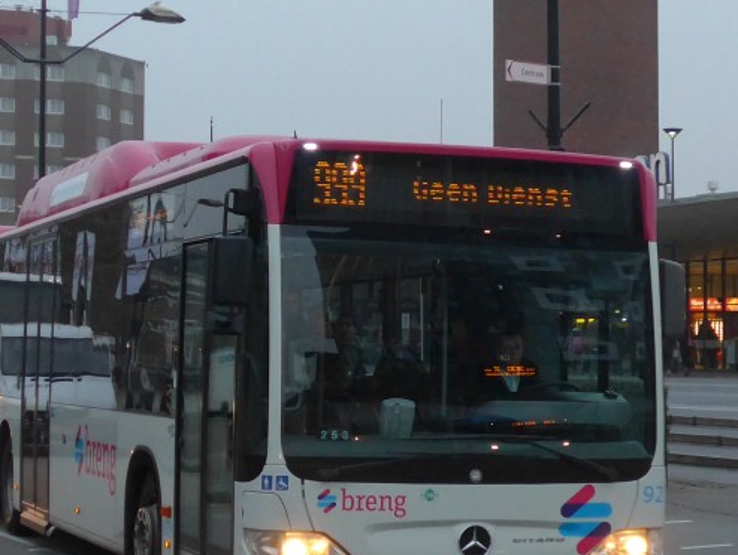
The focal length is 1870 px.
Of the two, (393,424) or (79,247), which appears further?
(79,247)

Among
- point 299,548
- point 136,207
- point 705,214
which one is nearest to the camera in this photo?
point 299,548

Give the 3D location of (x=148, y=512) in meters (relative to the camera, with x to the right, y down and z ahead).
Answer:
(-1.44, 1.54, 12.30)

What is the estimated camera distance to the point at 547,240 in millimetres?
10665

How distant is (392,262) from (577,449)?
1.46 metres

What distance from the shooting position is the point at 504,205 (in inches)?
418

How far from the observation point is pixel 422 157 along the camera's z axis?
10.6 metres

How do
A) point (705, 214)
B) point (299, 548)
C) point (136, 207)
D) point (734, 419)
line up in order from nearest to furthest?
point (299, 548) → point (136, 207) → point (734, 419) → point (705, 214)

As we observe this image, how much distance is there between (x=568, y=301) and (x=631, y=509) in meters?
1.22

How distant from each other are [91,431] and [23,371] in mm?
2897

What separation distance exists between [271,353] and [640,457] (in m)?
2.19

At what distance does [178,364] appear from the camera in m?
11.5

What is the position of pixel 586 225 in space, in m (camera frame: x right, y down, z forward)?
(1.25, -0.30, 10.76)

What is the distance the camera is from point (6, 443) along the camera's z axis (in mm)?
17546

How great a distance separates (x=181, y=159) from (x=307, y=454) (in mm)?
3203

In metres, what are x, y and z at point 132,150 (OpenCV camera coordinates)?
(-1.91, -1.02, 15.17)

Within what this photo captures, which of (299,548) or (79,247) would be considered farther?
(79,247)

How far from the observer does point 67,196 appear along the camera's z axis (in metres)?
16.5

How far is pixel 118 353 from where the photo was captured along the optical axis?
13.1 m

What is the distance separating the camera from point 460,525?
33.3 ft

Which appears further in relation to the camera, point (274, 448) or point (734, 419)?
point (734, 419)

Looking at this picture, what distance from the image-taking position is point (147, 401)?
12228mm

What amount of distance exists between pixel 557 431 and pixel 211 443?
200 centimetres
